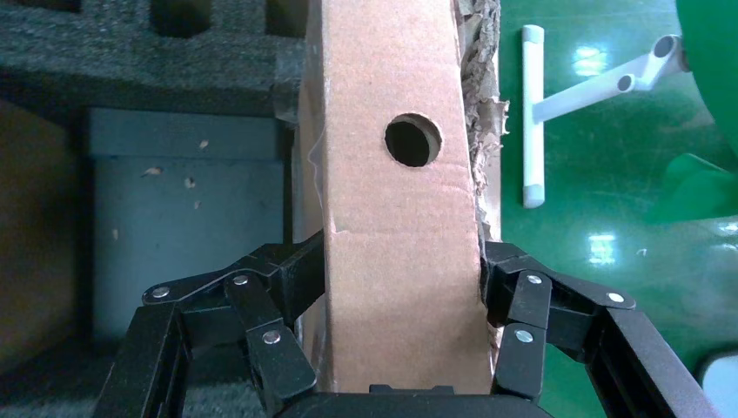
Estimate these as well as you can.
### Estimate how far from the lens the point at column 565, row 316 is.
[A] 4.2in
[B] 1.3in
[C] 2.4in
[A] 4.2in

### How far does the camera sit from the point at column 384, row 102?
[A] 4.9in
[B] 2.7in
[A] 4.9in

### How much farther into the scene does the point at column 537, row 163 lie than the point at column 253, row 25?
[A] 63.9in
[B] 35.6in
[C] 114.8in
[B] 35.6in

